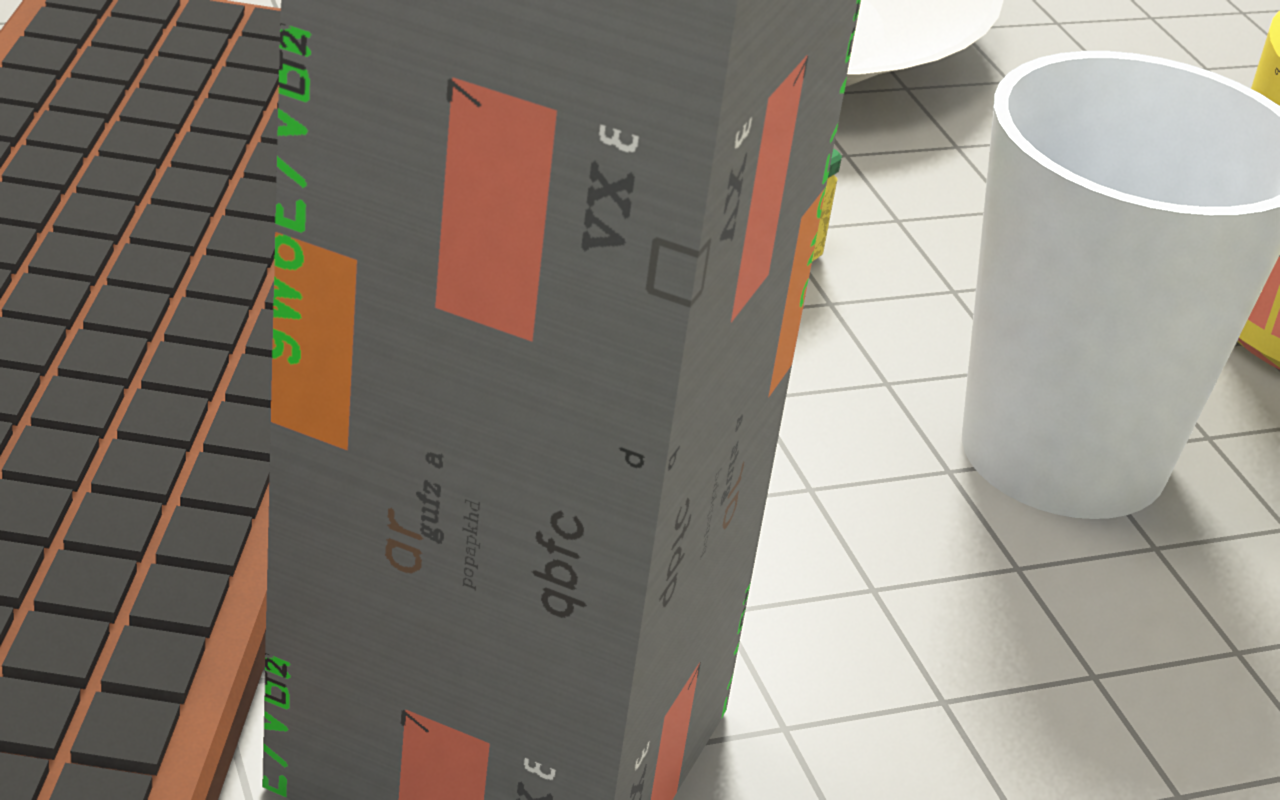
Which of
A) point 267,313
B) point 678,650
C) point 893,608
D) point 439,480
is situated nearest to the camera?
point 439,480

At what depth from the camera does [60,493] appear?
467 mm

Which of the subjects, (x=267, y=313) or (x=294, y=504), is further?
(x=267, y=313)

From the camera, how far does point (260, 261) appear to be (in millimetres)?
548

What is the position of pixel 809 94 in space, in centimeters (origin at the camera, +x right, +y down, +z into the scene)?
(2.7, -4.8, 35.5)

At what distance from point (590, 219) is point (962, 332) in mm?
274

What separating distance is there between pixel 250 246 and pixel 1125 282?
0.696 feet

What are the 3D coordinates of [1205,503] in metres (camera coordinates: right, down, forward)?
(0.136, 0.025, 0.539)

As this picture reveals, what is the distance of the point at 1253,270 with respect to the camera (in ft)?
1.594

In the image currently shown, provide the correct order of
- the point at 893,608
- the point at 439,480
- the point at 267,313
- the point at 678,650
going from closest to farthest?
the point at 439,480 < the point at 678,650 < the point at 893,608 < the point at 267,313

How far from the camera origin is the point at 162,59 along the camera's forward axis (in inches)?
24.47

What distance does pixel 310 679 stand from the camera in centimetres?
40.7

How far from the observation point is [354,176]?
1.126 ft

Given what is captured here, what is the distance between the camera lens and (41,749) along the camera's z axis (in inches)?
16.10

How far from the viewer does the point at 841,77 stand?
1.219 feet

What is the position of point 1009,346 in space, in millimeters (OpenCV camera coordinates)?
(84, -12, 509)

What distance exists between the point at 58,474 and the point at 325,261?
143mm

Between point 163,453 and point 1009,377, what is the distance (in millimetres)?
190

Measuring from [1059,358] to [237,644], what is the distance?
0.191 metres

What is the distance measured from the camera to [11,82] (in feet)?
1.974

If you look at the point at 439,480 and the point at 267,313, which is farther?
the point at 267,313

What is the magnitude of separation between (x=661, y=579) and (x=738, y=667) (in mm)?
108
